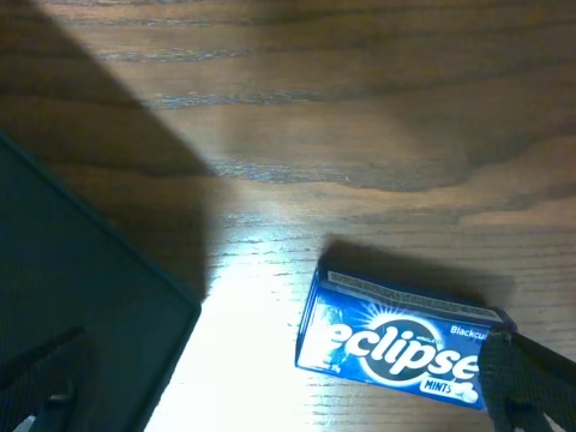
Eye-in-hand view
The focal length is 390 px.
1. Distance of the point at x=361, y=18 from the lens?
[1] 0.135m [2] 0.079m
[1] 0.135m
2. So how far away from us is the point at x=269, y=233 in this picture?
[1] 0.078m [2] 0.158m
[2] 0.158m
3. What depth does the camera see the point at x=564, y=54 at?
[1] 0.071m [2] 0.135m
[2] 0.135m
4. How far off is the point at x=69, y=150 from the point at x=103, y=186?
0.019m.
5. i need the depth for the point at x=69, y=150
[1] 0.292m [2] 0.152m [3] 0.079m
[2] 0.152m
